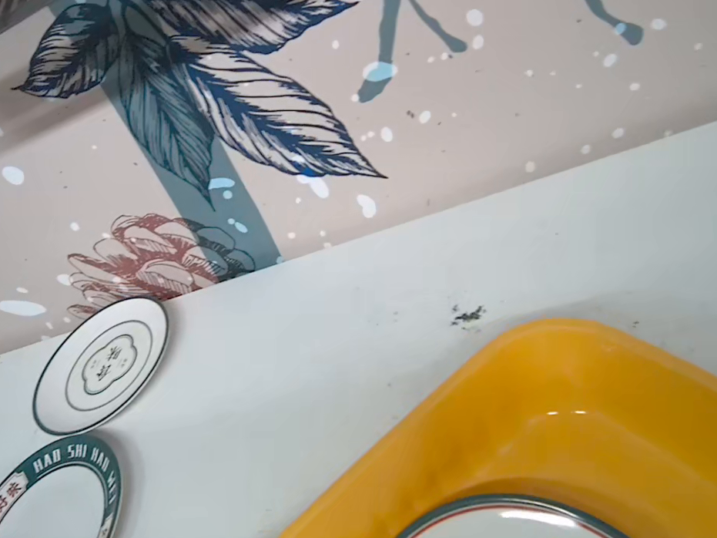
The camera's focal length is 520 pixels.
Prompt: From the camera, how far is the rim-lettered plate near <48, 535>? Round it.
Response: Estimated at 42cm.

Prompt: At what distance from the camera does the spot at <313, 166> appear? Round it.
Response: I'd estimate 54cm.

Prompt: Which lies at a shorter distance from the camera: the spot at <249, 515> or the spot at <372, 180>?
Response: the spot at <249, 515>

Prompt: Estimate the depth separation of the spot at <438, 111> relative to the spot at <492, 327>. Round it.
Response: I'd say 8cm.

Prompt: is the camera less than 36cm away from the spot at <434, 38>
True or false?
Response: false

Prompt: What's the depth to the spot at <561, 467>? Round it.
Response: The spot at <561, 467> sits about 34cm away.

